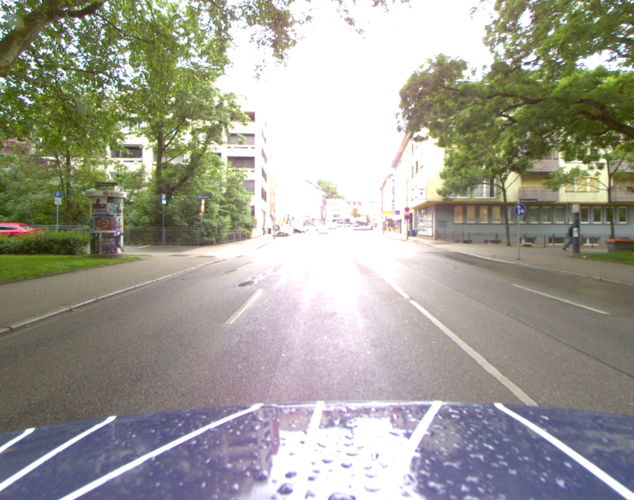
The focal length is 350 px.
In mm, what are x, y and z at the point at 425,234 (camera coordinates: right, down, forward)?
(12775, -1969, 40869)

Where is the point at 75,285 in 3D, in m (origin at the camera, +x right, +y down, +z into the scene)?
(-6.57, 0.92, 9.60)

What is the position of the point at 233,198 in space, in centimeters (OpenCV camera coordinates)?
(-761, -477, 3175)

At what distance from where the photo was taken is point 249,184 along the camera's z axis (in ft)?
150

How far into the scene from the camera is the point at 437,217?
112 feet

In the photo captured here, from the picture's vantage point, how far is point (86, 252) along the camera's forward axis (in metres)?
16.9

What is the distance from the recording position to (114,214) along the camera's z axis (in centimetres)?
1414

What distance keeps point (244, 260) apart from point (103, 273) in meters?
6.53

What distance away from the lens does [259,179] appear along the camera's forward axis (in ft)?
153

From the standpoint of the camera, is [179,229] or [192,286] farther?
[179,229]

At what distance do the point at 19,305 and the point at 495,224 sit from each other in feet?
120

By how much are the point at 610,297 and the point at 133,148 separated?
44520 millimetres

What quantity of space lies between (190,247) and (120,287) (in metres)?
13.9

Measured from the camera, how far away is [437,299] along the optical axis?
7717 millimetres

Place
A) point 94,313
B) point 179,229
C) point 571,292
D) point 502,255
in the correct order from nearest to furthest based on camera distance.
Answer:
point 94,313, point 571,292, point 502,255, point 179,229

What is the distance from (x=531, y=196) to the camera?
32559 mm

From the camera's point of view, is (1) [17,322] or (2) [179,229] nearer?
(1) [17,322]

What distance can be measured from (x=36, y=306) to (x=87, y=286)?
227 cm

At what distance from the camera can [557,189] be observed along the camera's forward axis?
27729 millimetres

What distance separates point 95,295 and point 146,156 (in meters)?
35.7

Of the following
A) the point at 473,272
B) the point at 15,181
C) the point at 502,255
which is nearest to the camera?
the point at 473,272

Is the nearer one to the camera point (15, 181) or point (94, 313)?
point (94, 313)

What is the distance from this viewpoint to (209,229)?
24744mm
